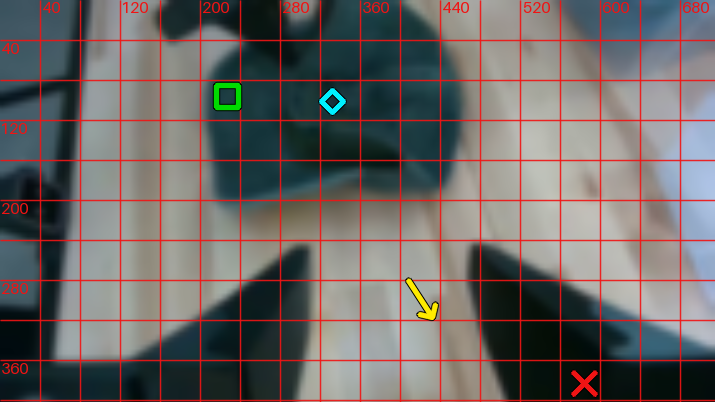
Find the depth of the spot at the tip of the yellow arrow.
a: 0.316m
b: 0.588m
a

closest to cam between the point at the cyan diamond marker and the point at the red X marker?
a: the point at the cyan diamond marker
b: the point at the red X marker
b

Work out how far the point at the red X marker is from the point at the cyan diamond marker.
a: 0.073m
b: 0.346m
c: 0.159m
b

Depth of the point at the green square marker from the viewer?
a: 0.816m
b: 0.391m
b

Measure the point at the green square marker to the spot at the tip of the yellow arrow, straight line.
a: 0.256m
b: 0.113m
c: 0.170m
a

